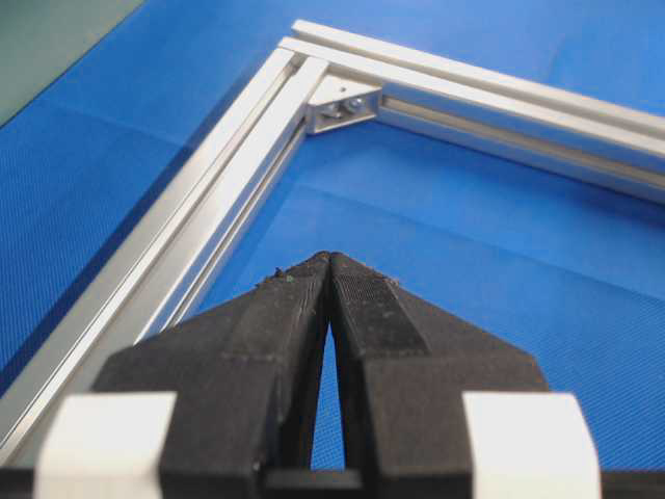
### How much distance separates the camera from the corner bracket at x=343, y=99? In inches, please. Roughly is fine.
The depth is 13 inches.

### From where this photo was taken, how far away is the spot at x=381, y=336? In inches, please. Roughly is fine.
Depth: 3 inches.

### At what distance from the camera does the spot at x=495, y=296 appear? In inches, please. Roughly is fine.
About 11 inches.

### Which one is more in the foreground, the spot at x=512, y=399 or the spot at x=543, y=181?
The spot at x=512, y=399, I think.

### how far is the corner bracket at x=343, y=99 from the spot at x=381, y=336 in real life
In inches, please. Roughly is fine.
About 10 inches.

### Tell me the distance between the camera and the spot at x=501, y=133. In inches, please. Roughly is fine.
13 inches or so.

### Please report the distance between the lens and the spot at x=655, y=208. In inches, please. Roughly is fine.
Looks like 13 inches.

